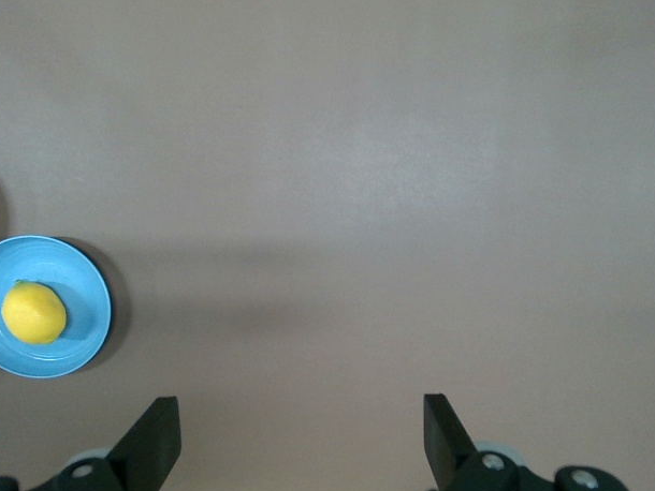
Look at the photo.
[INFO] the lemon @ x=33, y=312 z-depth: 0.53m
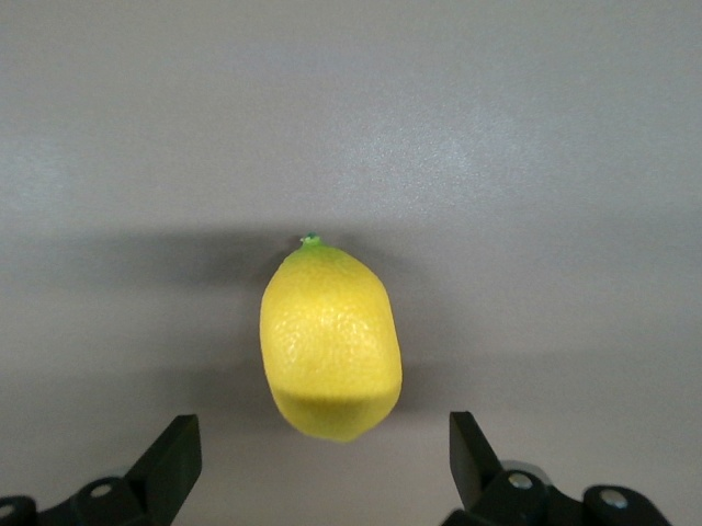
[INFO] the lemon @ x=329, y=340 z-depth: 0.16m
